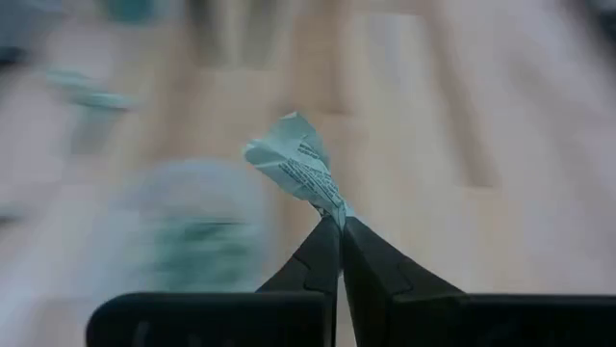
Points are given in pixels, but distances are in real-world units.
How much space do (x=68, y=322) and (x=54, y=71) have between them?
11.28 inches

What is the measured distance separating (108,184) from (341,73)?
0.266 m

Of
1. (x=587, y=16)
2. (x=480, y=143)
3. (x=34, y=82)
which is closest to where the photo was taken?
(x=480, y=143)

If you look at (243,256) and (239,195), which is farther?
(239,195)

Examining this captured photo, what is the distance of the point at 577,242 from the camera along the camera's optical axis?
0.864 feet

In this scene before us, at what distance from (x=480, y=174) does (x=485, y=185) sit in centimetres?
1.2

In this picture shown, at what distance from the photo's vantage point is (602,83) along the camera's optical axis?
0.361 metres

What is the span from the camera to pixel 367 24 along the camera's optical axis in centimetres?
41.0

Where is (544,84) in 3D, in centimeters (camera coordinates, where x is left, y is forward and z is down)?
(-27.3, 36.0, -10.6)

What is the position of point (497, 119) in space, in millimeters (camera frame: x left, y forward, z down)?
(-200, 332, -61)

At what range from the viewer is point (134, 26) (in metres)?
0.401

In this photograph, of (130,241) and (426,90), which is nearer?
(130,241)

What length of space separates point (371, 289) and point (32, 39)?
0.513m

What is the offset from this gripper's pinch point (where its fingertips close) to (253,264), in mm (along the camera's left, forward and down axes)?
(55, 140, 52)

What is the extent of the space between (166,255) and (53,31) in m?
0.352

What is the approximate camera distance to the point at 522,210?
0.910ft

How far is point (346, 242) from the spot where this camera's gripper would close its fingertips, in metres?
0.020

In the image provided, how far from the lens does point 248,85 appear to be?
1.150 ft

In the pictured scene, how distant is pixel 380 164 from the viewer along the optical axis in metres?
0.300

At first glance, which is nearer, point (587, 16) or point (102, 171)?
point (102, 171)

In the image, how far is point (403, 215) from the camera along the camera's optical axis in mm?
273

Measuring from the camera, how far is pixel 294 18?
41.4 centimetres

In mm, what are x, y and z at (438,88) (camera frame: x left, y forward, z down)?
(-146, 354, -100)

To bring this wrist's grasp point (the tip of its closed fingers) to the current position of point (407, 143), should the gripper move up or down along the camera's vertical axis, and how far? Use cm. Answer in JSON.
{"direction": "up", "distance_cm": 5.1}

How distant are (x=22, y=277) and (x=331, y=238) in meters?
0.283

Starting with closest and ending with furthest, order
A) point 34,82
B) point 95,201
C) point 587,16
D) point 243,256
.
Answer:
point 243,256, point 95,201, point 34,82, point 587,16

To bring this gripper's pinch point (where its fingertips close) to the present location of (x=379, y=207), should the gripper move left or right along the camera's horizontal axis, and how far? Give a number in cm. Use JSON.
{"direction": "right", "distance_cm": 5.2}
